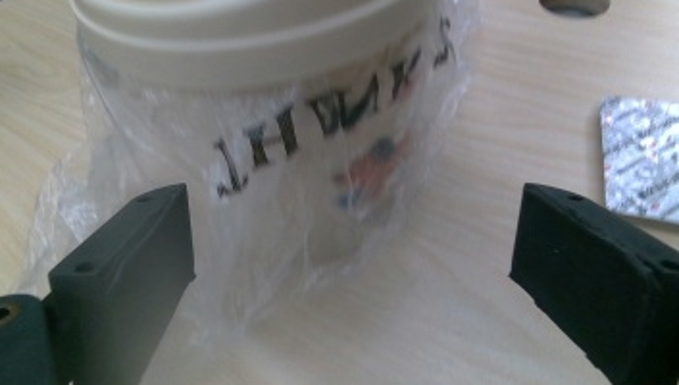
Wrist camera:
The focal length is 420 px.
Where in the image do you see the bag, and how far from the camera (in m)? [295, 199], 0.142 meters
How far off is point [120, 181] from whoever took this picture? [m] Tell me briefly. Depth: 0.181 meters.
